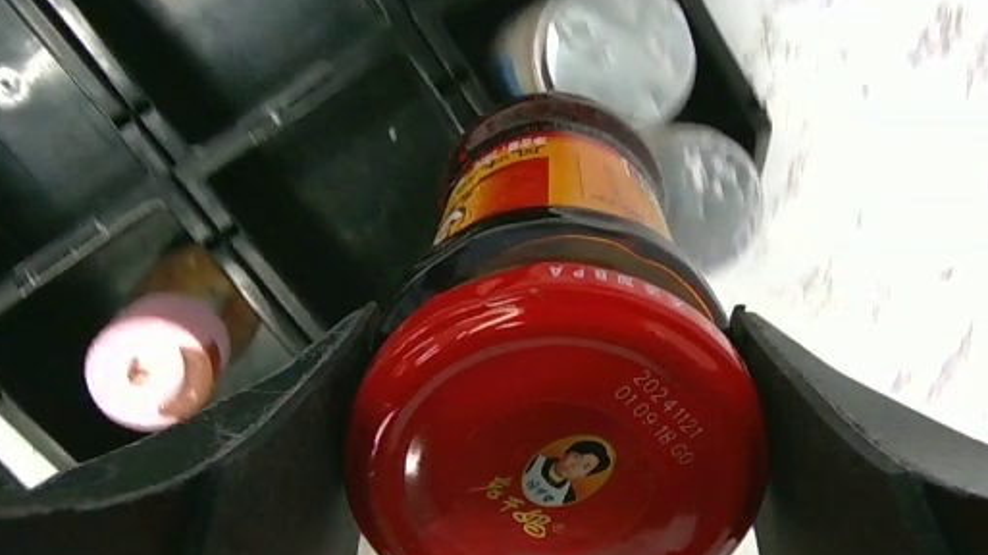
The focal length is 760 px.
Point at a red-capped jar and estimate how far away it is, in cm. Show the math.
Pixel: (557, 455)
Endpoints: (347, 464), (713, 297)
Apparent span = sqrt((713 - 347)**2 + (464 - 297)**2) = 402 px
True span ~ 6.3 cm
Distance from the camera = focal length * true span / apparent span = 760 * 6.3 / 402 = 11.9 cm
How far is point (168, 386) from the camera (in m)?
0.301
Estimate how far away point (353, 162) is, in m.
0.409
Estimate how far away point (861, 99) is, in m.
0.472
